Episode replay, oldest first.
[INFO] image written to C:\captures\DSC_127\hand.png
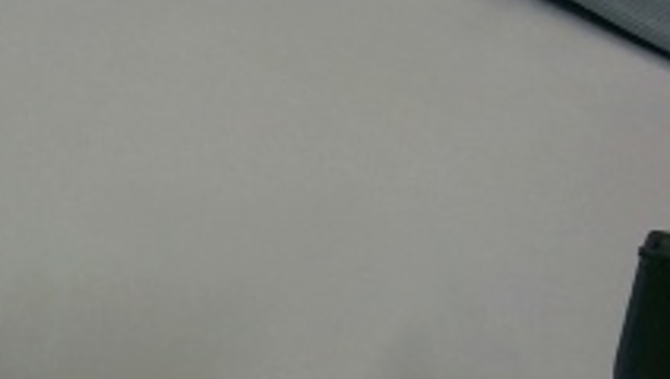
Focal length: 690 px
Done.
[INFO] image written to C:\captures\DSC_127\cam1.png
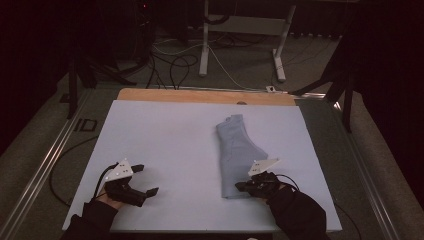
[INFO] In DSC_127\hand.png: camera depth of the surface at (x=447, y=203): 7.8 inches
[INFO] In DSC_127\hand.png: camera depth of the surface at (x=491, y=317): 6.9 inches
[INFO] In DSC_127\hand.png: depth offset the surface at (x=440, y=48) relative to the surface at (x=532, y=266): 2.4 inches
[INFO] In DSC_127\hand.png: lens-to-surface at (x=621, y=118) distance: 9.6 inches
